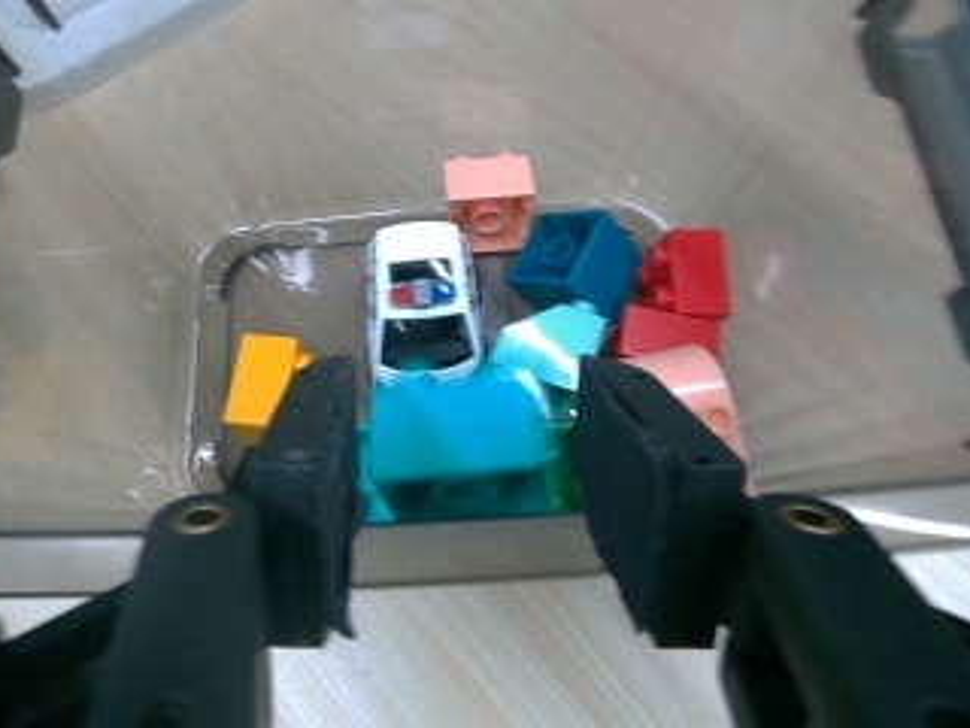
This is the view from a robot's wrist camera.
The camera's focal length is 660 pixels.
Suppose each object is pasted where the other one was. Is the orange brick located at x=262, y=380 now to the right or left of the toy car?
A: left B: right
B
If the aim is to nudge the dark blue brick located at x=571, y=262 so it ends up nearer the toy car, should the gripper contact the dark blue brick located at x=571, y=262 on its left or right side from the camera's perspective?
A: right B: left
A
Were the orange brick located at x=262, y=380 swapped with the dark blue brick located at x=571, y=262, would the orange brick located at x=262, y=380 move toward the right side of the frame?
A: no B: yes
B
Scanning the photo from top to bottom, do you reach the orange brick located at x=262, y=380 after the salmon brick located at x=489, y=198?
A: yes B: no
A
